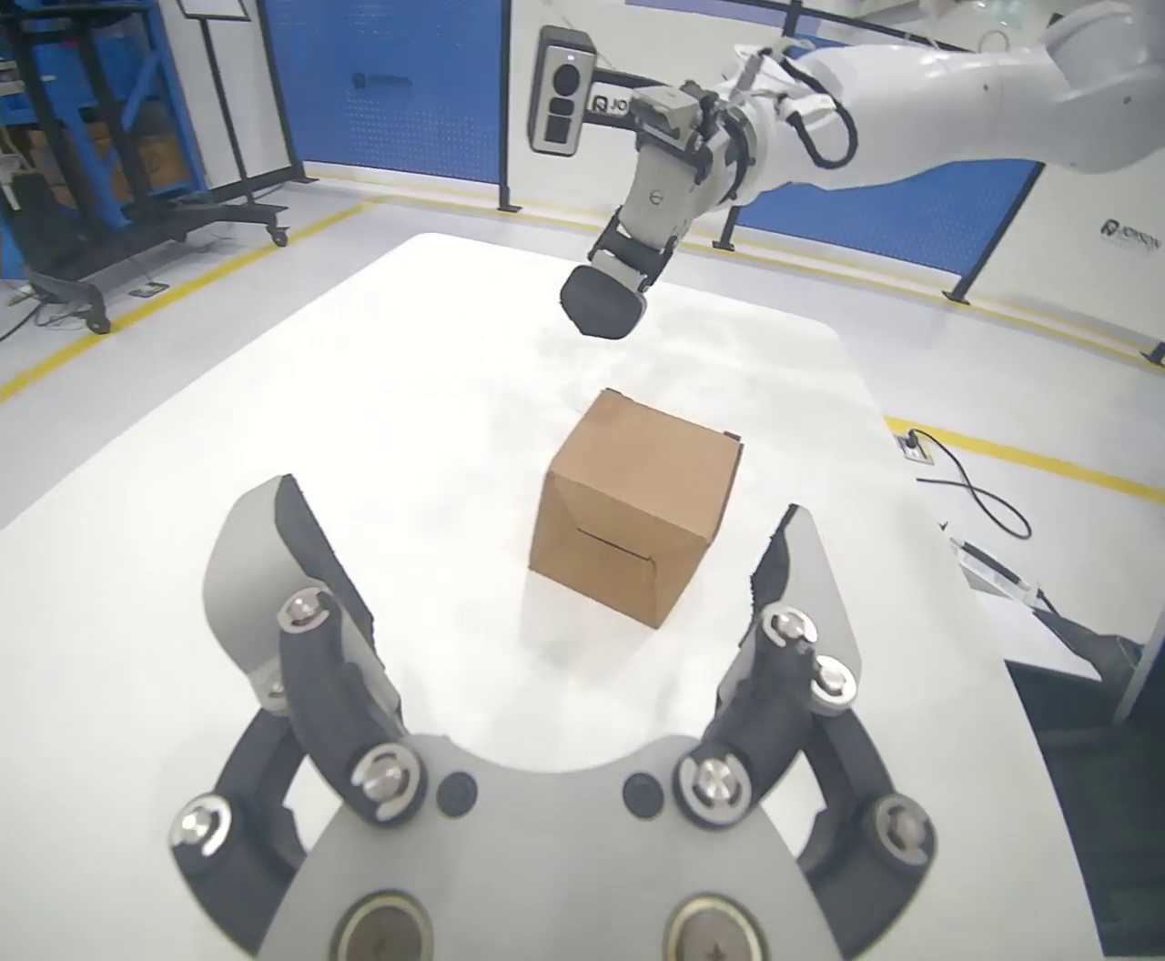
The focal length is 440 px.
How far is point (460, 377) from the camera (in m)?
0.381
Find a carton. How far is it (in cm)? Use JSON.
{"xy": [639, 504], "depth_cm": 19.3}
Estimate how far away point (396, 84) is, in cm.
244.3
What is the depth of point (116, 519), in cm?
23.7
